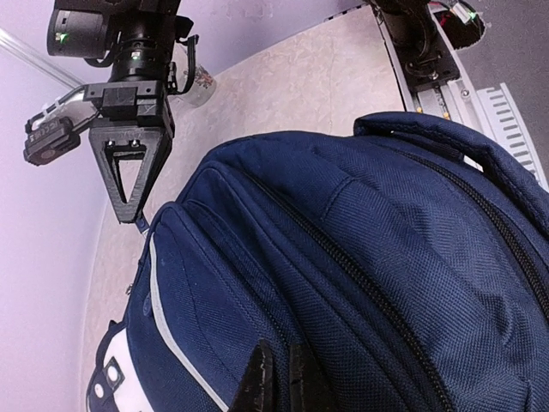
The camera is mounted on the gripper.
- Give me the range from the camera to the spot at pixel (452, 377). [centimeters] No need to be exact. Number only.
= 8
- Give me the range from the camera to the spot at pixel (413, 16). [centimeters] No need to be exact. Number only.
= 29
- Give me the range from the camera to the spot at pixel (129, 117). [centimeters] No need to be exact. Number only.
= 21
- Give me the range from the camera to the spot at pixel (25, 242). [centimeters] No need to be exact. Number only.
= 52
- Give me the range from the camera to the spot at pixel (479, 101). [centimeters] No need to be exact. Number only.
= 27
